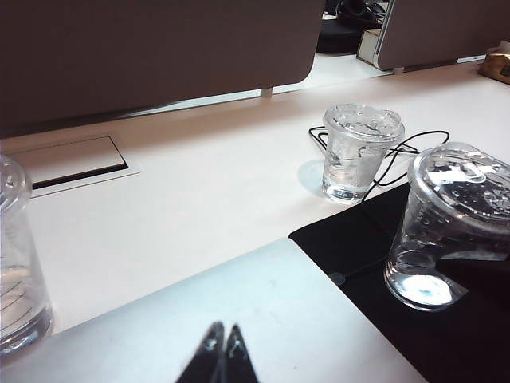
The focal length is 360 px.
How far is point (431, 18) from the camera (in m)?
0.838
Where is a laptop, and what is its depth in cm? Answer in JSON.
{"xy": [262, 319], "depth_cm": 30.8}
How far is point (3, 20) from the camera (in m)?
0.426
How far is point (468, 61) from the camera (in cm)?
107.6
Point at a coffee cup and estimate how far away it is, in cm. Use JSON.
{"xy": [451, 215], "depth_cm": 24.8}
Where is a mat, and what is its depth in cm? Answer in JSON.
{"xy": [477, 342], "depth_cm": 32.8}
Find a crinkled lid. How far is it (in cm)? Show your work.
Pixel: (362, 121)
Edges: (325, 113), (403, 132)
Span in pixels = sqrt((403 - 325)^2 + (132 - 113)^2) = 80 px
Real span ≈ 9.4 cm
Depth = focal length * real span / span in pixels = 360 * 9.4 / 80 = 42.3 cm
